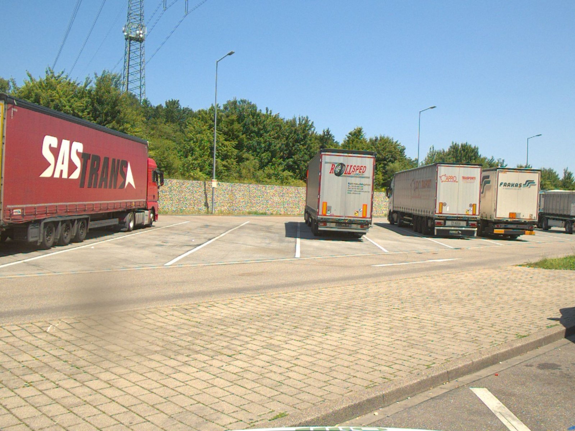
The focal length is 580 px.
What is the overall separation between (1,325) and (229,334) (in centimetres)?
300

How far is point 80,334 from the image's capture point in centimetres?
635

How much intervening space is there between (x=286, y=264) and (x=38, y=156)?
761 cm

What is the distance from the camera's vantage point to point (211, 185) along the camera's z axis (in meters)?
49.0

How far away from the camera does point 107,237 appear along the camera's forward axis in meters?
23.0

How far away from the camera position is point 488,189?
3393 centimetres

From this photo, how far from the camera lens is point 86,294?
1019 cm

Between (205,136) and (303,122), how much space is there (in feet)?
48.1

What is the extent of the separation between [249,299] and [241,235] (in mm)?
18501

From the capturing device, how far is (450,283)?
37.0 feet

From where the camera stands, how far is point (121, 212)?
25.7 metres

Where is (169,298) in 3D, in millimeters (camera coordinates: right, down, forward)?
(-1939, 1302, 9617)

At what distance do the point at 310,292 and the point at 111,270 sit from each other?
258 inches

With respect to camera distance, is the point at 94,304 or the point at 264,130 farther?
the point at 264,130

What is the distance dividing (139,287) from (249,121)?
47124 mm

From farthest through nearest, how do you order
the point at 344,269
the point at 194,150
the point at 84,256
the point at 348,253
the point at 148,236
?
1. the point at 194,150
2. the point at 148,236
3. the point at 348,253
4. the point at 84,256
5. the point at 344,269

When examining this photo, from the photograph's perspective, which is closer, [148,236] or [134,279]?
[134,279]

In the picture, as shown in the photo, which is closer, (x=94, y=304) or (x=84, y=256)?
(x=94, y=304)

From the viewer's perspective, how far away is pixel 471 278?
12.2 metres

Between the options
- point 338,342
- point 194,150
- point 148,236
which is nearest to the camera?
point 338,342

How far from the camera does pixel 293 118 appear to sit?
209 feet

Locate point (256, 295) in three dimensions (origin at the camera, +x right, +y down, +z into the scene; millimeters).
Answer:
(-473, 1184, 9018)

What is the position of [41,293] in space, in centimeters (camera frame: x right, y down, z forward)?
(-427, 130, 1025)
